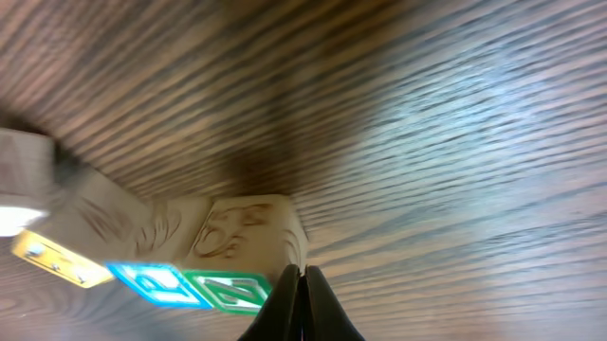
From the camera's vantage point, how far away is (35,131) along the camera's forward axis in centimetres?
11.0

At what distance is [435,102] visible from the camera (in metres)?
0.075

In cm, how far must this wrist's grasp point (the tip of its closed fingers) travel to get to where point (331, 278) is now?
5.2

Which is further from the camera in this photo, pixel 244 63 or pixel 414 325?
pixel 414 325

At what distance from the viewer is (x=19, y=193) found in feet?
0.344

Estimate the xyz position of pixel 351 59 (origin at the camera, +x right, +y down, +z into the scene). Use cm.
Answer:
(1.2, -2.6, 7.2)

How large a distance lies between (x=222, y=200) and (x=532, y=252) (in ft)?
0.363

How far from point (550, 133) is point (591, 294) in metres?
0.082

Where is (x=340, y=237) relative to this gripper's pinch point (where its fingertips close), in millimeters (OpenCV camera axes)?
(16, -8, 24)

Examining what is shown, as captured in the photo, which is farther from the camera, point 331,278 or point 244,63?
point 331,278

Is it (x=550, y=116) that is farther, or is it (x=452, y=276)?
(x=452, y=276)

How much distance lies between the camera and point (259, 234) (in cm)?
10.1

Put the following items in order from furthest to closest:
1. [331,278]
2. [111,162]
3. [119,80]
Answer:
[331,278] > [111,162] > [119,80]

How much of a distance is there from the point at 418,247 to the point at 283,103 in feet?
0.244

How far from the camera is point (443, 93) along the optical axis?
0.073 metres

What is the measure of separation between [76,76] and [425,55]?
96 mm

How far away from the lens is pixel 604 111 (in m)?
0.069

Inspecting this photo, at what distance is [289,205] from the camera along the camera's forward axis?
4.30 inches

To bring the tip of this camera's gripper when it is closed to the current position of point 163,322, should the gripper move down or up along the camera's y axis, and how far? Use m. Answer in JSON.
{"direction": "down", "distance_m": 0.083}

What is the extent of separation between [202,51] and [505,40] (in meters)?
0.068

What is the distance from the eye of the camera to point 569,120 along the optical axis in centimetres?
7.2

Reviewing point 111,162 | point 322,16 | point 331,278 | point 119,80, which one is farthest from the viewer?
point 331,278

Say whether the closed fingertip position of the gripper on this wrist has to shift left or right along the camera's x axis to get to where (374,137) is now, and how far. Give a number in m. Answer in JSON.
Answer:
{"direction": "right", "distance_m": 0.020}

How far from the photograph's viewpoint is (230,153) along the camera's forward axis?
100mm

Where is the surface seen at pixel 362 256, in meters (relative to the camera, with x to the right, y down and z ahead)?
(0.025, 0.035, 0.125)

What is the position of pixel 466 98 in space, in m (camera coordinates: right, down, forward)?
(0.039, -0.017, 0.073)

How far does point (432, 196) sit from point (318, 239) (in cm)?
4.7
